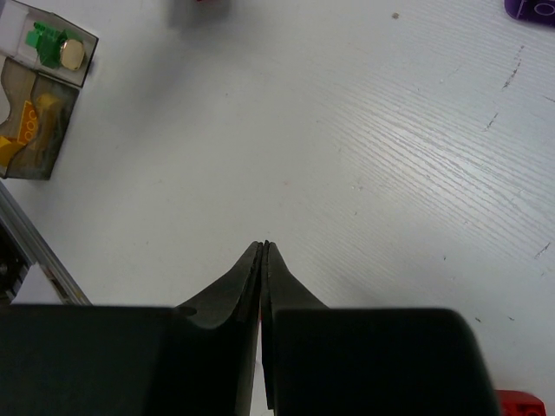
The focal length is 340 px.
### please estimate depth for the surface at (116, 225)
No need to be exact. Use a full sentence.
From the lens, the surface at (116, 225) is about 46 cm away.

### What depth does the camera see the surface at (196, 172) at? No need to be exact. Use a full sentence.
The camera is separated from the surface at (196, 172) by 40 cm.

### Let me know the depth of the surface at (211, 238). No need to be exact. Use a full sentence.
From the lens, the surface at (211, 238) is about 38 cm away.

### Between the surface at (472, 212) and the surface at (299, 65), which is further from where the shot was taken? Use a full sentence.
Of the surface at (299, 65) and the surface at (472, 212), the one farther from the camera is the surface at (299, 65).

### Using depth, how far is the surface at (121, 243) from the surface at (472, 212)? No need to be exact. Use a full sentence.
A string stretched from the surface at (121, 243) to the surface at (472, 212) would measure 41 cm.

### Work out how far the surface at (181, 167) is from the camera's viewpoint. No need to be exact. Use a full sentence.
The camera is separated from the surface at (181, 167) by 41 cm.

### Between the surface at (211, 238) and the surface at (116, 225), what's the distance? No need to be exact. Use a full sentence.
The actual distance between the surface at (211, 238) and the surface at (116, 225) is close to 16 cm.

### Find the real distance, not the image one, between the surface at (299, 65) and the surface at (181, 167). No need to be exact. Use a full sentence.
distance from the surface at (299, 65) to the surface at (181, 167) is roughly 18 cm

